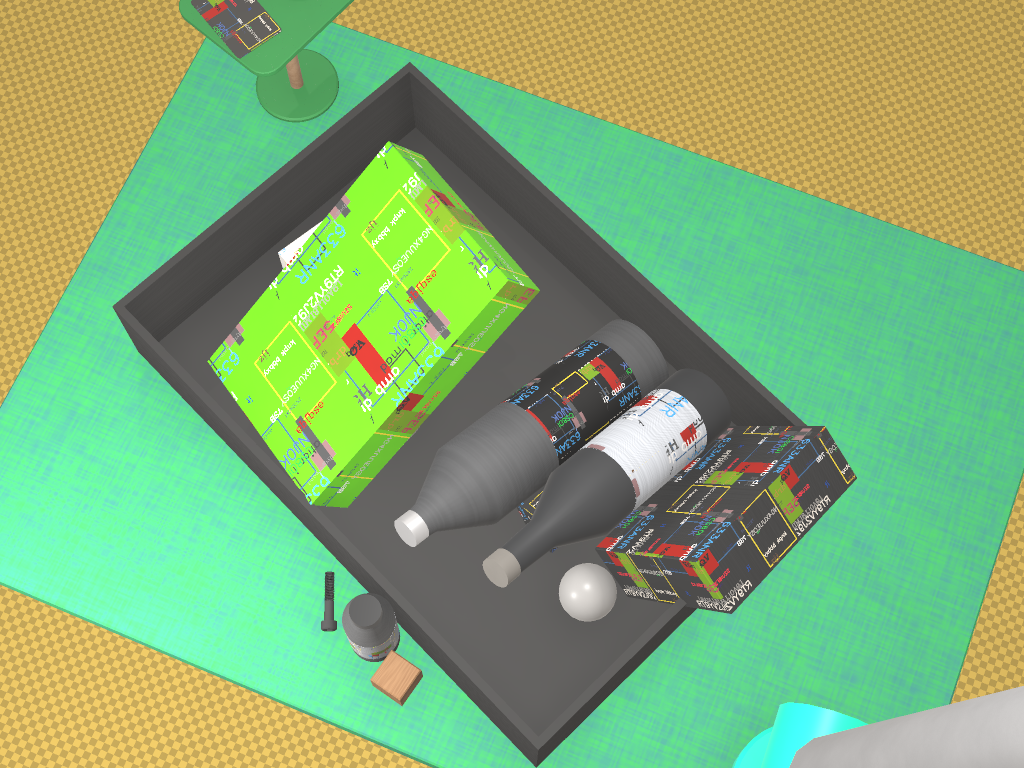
Q1. Is the ball near [587, 592] at less than 100 cm from the camera?
A) No
B) Yes
A1. A

Q2. Is the box near [370, 326] at less than 60 cm from the camera?
A) Yes
B) No
A2. B

Q3. Is the bolt near [329, 604] at less than 400 cm from the camera?
A) No
B) Yes
A3. B

Q4. Is pixel [506, 590] at less than 300 cm from the camera?
A) Yes
B) No
A4. A

Q5. Is pixel [14, 492] at less than 80 cm from the camera?
A) Yes
B) No
A5. B

Q6. Is pixel [607, 258] at less than 300 cm from the camera?
A) Yes
B) No
A6. A

Q7. what depth is pixel [639, 572] at
A) 81 cm
B) 154 cm
A7. B

